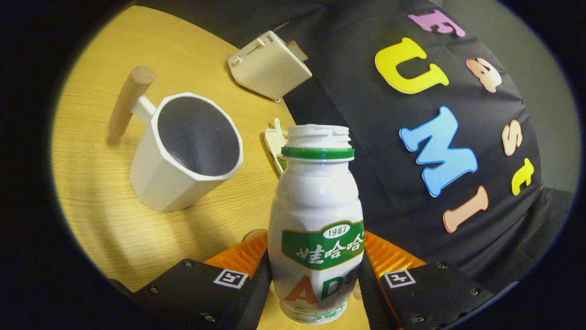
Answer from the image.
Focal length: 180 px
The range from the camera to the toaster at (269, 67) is 0.44 meters.
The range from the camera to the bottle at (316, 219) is 0.08 meters.
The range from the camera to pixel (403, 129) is 0.63 meters.
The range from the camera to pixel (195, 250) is 0.18 meters.
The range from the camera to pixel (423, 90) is 0.58 meters.
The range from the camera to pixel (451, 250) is 0.52 meters.
